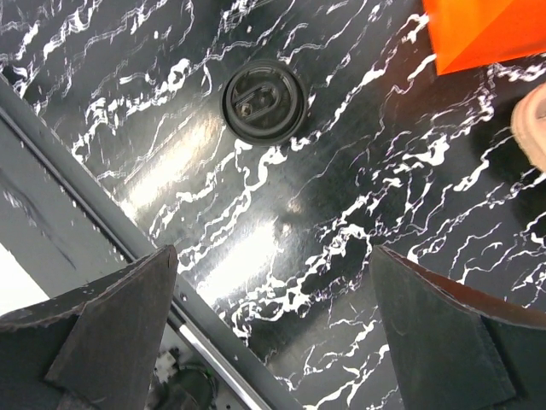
Prompt: Let me know the depth of pixel column 325, row 173. No need to be exact.
Response: about 43 centimetres

Prompt: How far from the camera would you say pixel column 332, row 347 is? No need to be exact.
Response: about 43 centimetres

Prompt: Where along the depth axis is pixel column 190, row 84, counting from the camera? No need to be exact.
Response: about 44 centimetres

Prompt: How far is pixel column 65, row 111 from me, looking through this camera? No need to be exact.
Response: about 46 centimetres

Prompt: Please give distance of pixel column 325, row 173 from pixel column 25, row 249. No need to be exact.
Response: about 43 centimetres

Prompt: Tell me how far into the scene pixel column 228, row 303 sits, measured from the camera. No need to be exact.
Response: about 44 centimetres

Prompt: Guess how far pixel column 361, row 314 is from the lens. No need to be exact.
Response: about 43 centimetres

Prompt: What's the range from the camera to pixel column 25, row 249? No need to be exact.
Response: about 46 centimetres

